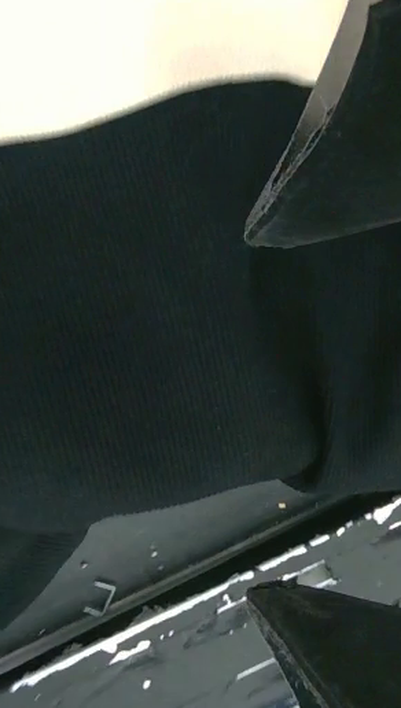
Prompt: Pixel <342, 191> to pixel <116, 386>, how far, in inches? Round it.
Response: roughly 3 in

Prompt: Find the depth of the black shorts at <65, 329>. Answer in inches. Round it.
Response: roughly 7 in

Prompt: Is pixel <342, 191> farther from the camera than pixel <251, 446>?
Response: no

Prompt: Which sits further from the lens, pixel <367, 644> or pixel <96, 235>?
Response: pixel <96, 235>

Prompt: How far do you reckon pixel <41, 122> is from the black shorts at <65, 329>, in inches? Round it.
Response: roughly 2 in

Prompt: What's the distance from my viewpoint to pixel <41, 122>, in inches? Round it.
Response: roughly 7 in

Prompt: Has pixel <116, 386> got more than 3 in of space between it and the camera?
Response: yes

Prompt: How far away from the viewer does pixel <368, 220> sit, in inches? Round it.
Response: roughly 5 in

